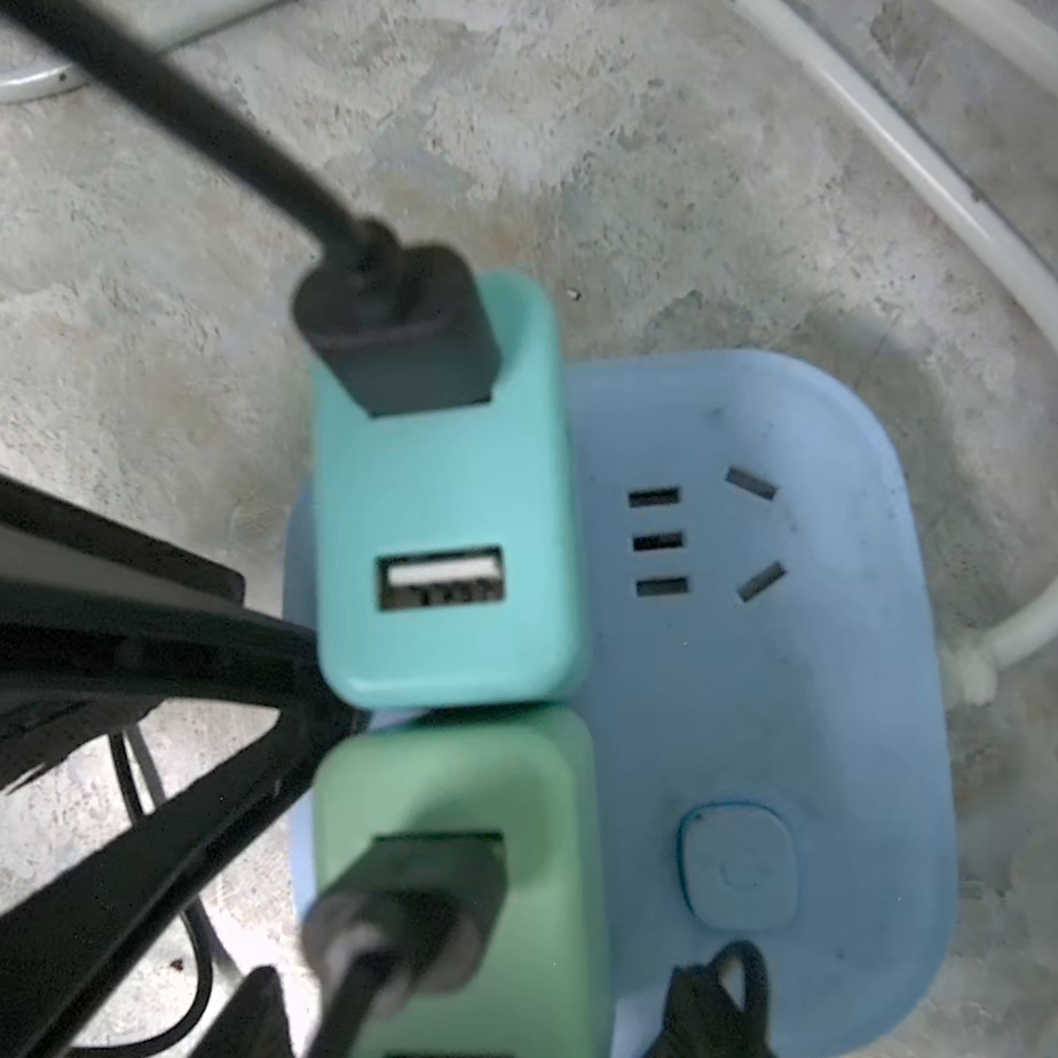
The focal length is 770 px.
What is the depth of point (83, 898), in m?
0.089
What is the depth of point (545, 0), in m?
0.159
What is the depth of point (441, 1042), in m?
0.068
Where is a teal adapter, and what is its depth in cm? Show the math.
Location: (443, 494)
Endpoints: (313, 502), (572, 482)
Apparent span = sqrt((572 - 313)^2 + (502 - 482)^2) = 260 px
Actual span: about 2.5 cm
Depth = focal length * actual span / apparent span = 770 * 2.5 / 260 = 7.4 cm
